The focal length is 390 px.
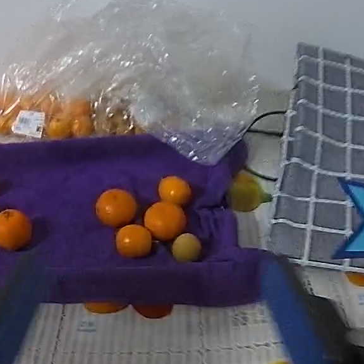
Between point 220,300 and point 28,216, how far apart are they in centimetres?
23.8

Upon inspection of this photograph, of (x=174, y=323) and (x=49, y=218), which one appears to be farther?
(x=49, y=218)

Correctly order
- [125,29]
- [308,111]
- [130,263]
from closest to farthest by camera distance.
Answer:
1. [130,263]
2. [308,111]
3. [125,29]

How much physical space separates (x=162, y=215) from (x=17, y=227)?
0.148 metres

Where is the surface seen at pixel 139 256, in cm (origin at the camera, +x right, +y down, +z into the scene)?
(-3.9, 7.1, 36.4)

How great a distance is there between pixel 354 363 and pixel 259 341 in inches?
9.66

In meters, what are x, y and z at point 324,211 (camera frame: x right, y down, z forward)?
(0.146, 0.031, 0.379)

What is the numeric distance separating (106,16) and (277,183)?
343 mm

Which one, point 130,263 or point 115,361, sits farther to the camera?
point 130,263

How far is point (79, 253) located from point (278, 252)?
7.57 inches

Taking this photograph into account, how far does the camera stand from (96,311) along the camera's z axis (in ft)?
1.081

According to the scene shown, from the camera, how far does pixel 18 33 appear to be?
1.821 feet

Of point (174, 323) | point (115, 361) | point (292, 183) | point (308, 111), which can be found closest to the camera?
point (115, 361)

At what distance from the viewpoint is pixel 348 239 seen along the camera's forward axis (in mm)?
345

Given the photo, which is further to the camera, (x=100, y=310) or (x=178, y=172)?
(x=178, y=172)

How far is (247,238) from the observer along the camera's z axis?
1.282 ft

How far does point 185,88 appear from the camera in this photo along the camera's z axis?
0.483m

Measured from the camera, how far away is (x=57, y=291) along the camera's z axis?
329mm

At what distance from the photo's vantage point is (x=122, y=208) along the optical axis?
391mm

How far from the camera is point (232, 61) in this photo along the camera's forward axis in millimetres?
416

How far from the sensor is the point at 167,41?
481 millimetres

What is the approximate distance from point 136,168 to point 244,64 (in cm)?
18.0

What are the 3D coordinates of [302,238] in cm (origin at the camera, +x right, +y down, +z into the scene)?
(11.4, 5.4, 35.3)
